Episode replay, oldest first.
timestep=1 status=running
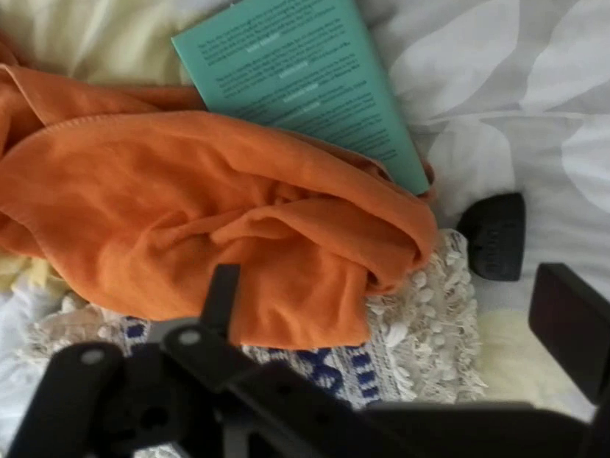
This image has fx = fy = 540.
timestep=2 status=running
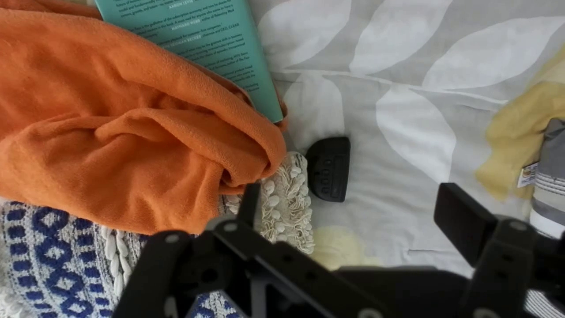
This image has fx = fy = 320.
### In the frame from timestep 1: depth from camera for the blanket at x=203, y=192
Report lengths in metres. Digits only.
0.53

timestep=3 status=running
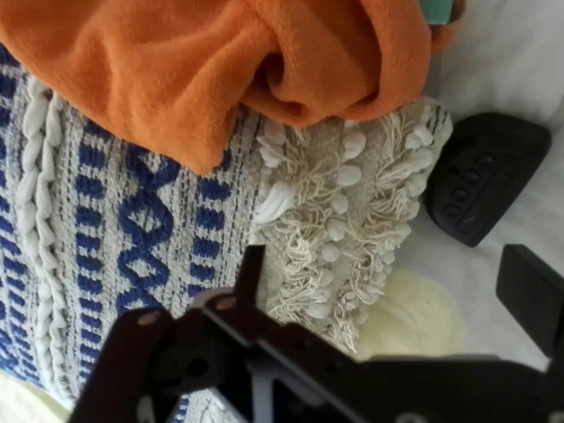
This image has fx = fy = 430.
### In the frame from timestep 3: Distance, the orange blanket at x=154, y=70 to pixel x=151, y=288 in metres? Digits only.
0.17

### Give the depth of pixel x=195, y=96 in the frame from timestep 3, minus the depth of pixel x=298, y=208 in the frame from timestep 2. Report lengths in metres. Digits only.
-0.24

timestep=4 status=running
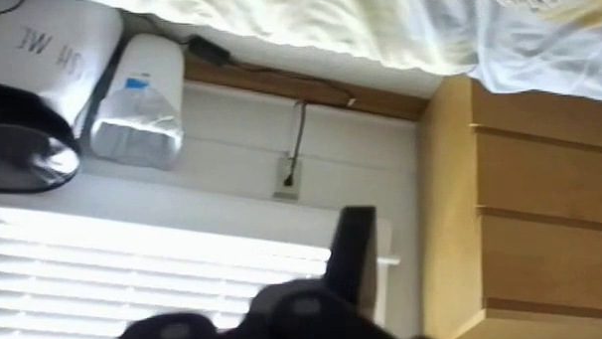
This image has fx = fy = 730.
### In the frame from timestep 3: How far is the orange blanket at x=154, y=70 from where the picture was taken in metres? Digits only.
0.21

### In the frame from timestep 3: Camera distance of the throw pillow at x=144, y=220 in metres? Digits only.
0.29

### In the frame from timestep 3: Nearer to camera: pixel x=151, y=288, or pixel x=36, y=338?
pixel x=151, y=288

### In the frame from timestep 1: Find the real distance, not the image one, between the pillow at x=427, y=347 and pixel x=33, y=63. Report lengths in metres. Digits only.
0.48

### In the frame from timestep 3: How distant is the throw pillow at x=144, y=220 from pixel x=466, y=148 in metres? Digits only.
0.23

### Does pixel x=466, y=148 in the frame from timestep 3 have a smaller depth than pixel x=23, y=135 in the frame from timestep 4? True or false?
true

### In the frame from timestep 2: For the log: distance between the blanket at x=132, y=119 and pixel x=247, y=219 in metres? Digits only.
0.28

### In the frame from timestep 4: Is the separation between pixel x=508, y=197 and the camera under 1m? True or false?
false

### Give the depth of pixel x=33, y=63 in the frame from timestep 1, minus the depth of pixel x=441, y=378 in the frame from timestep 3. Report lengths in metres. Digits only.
0.41

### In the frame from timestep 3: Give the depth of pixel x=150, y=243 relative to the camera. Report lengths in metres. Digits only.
0.30

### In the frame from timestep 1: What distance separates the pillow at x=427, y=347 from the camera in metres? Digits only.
0.56

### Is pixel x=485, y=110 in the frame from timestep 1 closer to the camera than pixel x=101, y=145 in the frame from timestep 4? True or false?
true

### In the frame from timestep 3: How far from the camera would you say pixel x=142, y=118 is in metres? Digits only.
0.22

